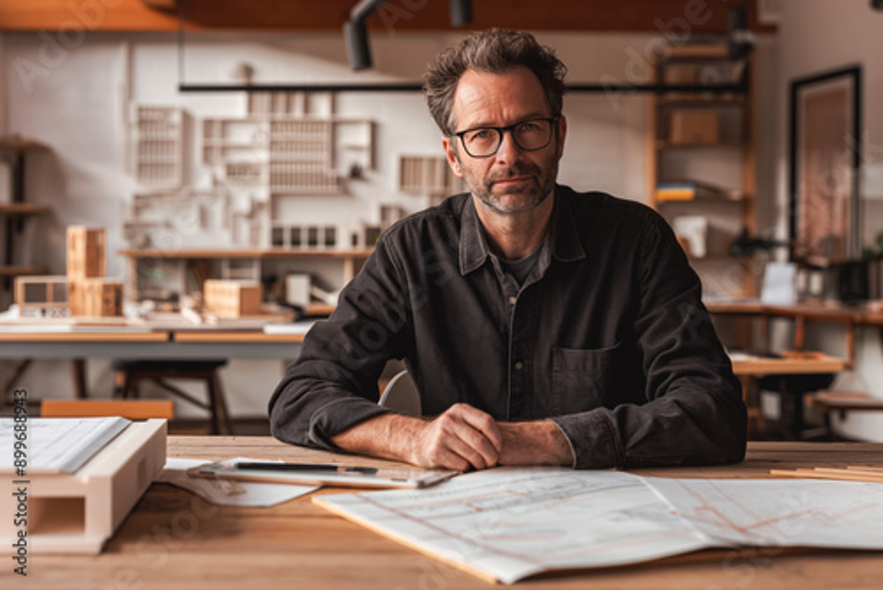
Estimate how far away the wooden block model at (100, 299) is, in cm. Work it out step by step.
Opposite edges: (70, 297), (123, 297)
Actual size ≈ 23.6 cm
Size in pixels = 123 - 70 = 53 px
Focal length ≈ 910 px
Distance = focal length · actual size / size in pixels = 910 · 23.6 / 53 = 405.2 cm
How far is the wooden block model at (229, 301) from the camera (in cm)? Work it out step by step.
Opposite edges: (203, 299), (262, 299)
Actual size ≈ 27.6 cm
Size in pixels = 262 - 203 = 59 px
Distance = focal length · actual size / size in pixels = 910 · 27.6 / 59 = 425.7 cm
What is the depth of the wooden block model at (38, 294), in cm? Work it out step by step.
Opposite edges: (14, 294), (67, 294)
Actual size ≈ 25.2 cm
Size in pixels = 67 - 14 = 53 px
Distance = focal length · actual size / size in pixels = 910 · 25.2 / 53 = 432.7 cm
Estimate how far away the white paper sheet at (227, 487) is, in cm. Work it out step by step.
Opposite edges: (168, 457), (310, 493)
Actual size ≈ 19.0 cm
Size in pixels = √((310 - 168)² + (493 - 457)²) = 146 px
Distance = focal length · actual size / size in pixels = 910 · 19.0 / 146 = 118.4 cm
